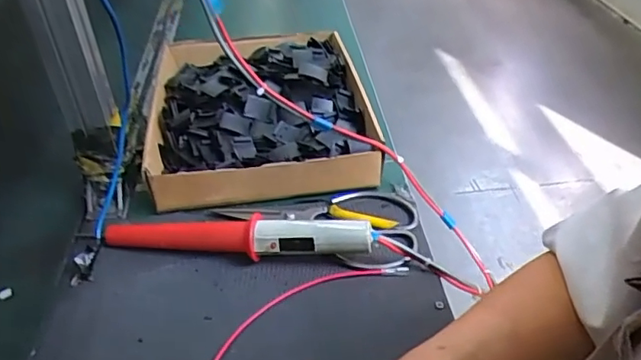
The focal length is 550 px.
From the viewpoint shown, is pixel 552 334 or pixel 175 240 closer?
pixel 552 334

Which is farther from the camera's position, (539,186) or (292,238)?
(539,186)

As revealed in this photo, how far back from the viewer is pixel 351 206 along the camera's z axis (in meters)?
0.57

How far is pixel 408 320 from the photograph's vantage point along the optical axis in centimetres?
45.8

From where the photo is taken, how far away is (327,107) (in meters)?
0.65

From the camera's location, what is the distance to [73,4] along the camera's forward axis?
49.3 cm

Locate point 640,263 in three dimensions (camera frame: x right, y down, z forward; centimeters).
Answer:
(15.7, 4.1, 27.1)

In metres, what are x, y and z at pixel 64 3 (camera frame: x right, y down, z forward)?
(-0.223, -0.154, 0.483)

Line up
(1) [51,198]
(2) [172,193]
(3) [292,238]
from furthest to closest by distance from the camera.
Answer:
(1) [51,198], (2) [172,193], (3) [292,238]

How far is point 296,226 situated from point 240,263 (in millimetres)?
64

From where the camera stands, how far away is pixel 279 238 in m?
0.49

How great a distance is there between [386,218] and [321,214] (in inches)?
2.56

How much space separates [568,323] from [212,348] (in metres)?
0.27

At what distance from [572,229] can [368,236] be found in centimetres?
18.2

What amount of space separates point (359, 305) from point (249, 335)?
0.10m

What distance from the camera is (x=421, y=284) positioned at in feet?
1.61

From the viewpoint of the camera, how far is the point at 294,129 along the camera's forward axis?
2.123ft

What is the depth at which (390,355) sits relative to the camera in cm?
42.3

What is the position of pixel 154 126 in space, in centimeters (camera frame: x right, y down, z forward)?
(-18.8, -6.1, 62.7)

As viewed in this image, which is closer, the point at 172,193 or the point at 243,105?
the point at 172,193

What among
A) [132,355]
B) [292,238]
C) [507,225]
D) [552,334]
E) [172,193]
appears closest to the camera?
[552,334]

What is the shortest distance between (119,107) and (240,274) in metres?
0.23

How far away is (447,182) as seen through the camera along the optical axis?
1.88m
